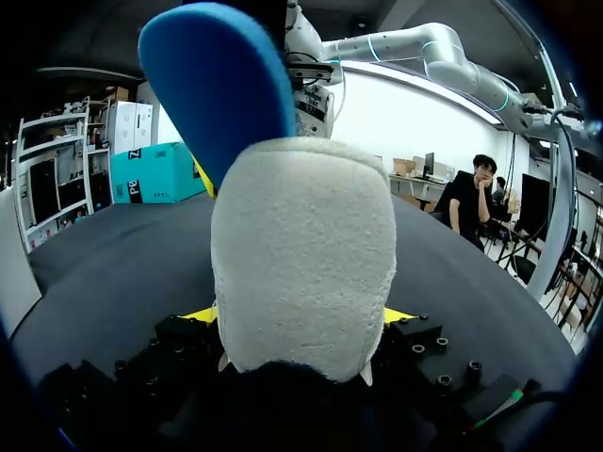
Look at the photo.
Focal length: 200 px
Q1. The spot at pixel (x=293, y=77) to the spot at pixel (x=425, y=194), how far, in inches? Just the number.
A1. 132.7

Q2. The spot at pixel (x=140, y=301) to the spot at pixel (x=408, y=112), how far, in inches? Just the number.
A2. 152.2

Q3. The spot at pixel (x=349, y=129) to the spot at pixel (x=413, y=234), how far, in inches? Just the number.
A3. 121.3

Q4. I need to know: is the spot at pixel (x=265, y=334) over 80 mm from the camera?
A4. No.

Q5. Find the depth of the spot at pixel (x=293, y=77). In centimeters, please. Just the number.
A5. 11.8

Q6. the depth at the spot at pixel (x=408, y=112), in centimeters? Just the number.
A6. 263.6

